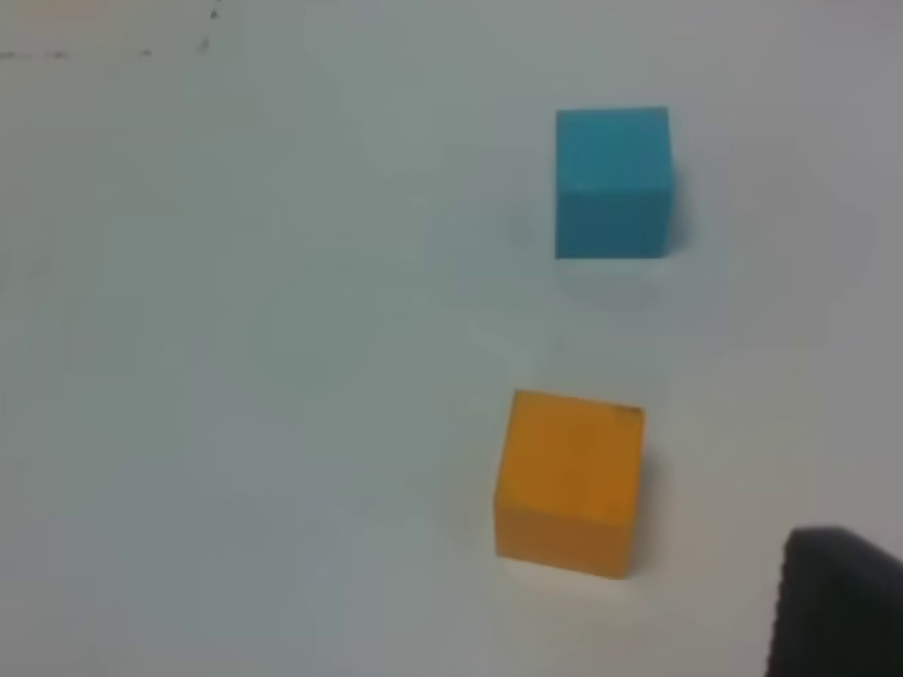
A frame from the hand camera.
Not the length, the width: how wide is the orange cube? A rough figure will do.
about 41mm
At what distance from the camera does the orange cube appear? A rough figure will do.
about 345mm
